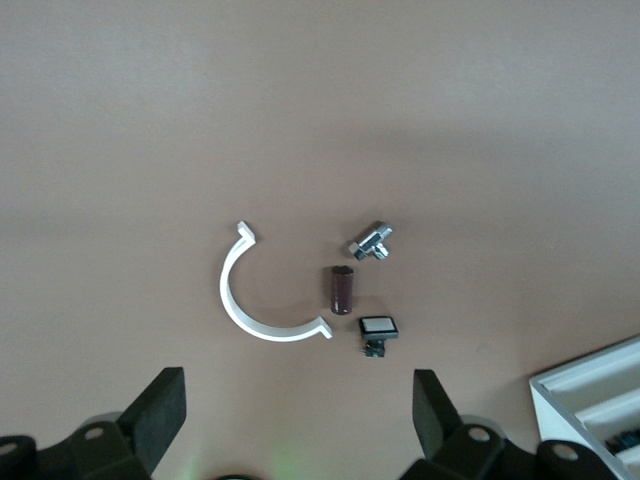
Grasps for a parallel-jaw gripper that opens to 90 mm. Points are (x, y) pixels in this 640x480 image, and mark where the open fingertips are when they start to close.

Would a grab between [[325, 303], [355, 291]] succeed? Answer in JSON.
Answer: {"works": true}

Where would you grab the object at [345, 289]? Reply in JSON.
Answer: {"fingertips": [[323, 288], [357, 287]]}

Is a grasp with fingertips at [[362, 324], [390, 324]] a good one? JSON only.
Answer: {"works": false, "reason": "too_narrow"}

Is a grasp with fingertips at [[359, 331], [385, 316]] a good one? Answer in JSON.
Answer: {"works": false, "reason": "slips"}

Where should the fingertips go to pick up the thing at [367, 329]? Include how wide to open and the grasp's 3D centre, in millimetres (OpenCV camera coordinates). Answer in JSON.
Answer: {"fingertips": [[349, 325], [404, 322]], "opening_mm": 81, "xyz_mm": [77, 115, 558]}

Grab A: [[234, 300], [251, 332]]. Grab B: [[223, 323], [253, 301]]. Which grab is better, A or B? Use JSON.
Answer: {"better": "B", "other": "finger_hits_object"}

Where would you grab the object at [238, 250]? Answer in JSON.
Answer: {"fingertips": [[232, 330], [253, 299]]}

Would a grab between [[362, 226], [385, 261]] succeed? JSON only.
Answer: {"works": true}

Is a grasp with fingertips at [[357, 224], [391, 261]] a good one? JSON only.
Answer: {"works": true}

